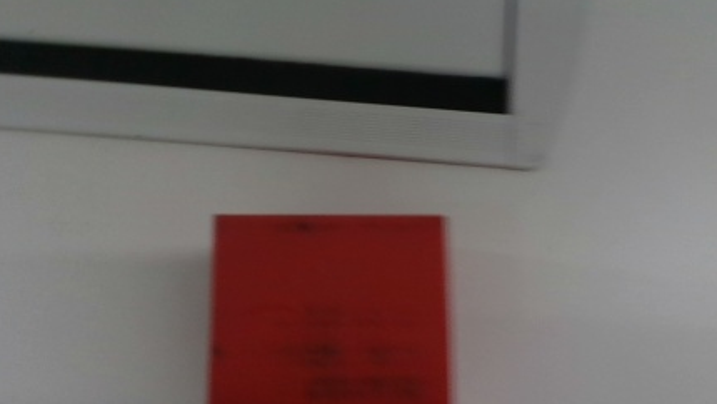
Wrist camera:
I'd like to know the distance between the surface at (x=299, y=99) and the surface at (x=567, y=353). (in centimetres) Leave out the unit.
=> 10.2
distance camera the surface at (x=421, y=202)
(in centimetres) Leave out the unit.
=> 20.8
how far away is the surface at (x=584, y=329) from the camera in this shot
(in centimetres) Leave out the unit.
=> 20.0
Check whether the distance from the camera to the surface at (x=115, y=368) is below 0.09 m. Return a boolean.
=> false
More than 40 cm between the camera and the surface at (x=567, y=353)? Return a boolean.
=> false
